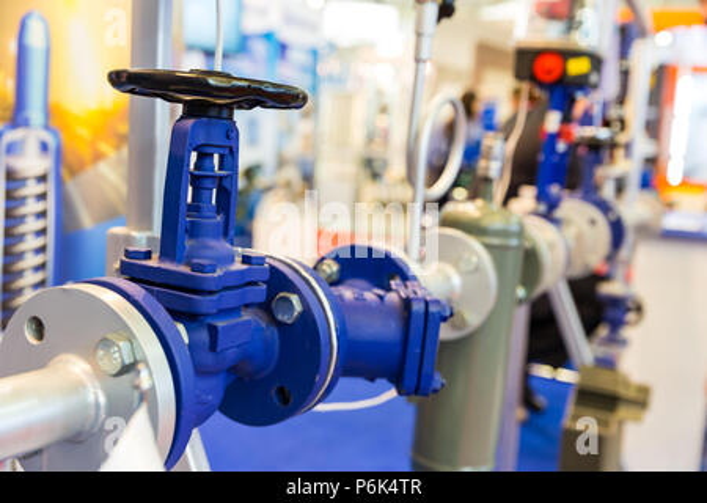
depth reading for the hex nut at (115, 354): 0.81m
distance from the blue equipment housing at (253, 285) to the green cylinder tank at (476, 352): 0.54m
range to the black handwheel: 0.85m
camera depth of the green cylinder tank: 1.40m
